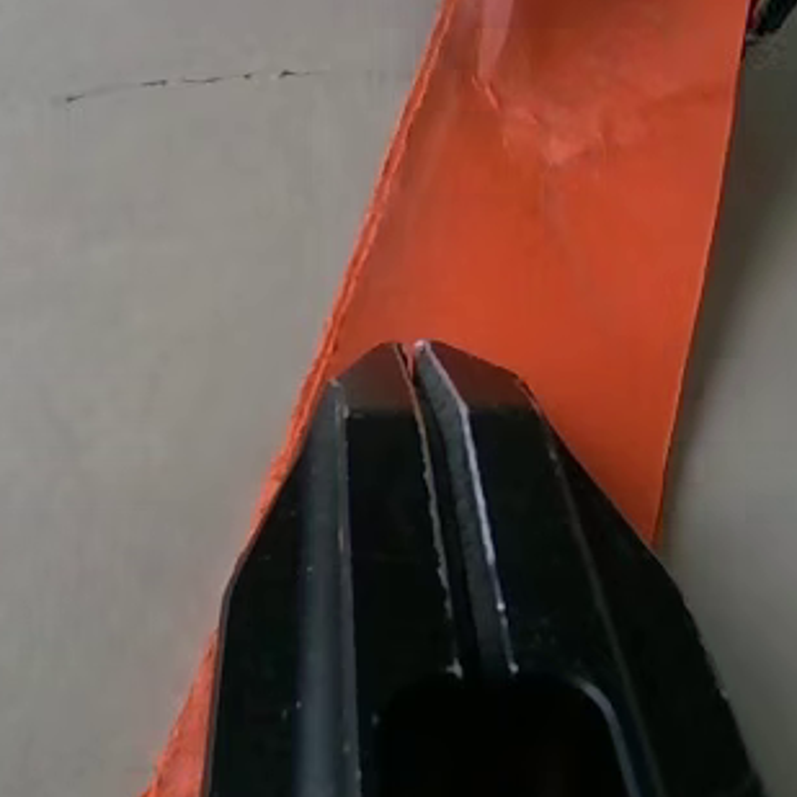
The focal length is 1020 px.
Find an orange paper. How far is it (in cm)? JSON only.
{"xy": [542, 215], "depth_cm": 11.2}
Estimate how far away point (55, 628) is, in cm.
9.3
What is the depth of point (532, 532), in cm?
6.5
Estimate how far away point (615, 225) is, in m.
0.11
